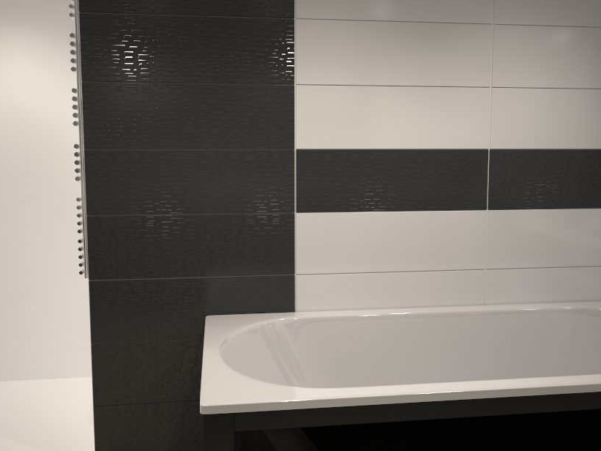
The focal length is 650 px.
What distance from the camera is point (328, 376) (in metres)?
2.87

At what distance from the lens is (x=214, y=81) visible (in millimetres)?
2766

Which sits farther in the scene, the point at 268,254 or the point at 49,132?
the point at 49,132

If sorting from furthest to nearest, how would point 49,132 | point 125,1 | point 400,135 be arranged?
point 49,132 > point 400,135 > point 125,1

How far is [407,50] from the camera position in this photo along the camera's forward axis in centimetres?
285

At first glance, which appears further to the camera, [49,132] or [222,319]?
[49,132]

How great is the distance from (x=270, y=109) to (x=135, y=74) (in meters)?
0.59

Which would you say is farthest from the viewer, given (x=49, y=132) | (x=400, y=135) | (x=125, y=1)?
(x=49, y=132)

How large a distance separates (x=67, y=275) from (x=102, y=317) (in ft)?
4.14

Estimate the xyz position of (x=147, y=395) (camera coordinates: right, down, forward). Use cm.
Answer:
(-68, 75, 290)

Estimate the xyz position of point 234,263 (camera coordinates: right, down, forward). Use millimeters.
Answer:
(-291, 166, 2876)

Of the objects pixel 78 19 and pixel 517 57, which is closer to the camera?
pixel 78 19

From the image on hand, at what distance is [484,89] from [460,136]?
0.78 ft

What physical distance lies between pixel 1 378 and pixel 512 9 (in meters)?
3.53

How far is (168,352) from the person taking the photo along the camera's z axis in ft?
9.47

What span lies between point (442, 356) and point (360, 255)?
590 mm

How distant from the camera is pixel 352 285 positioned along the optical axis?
116 inches

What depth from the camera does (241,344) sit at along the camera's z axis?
264 centimetres

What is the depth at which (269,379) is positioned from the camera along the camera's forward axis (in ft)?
8.87

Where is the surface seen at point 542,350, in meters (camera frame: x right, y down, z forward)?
(1.12, 0.58, 3.00)

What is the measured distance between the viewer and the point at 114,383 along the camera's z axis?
2.87 metres

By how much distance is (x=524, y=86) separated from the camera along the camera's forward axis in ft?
9.65

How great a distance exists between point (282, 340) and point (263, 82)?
1115 mm
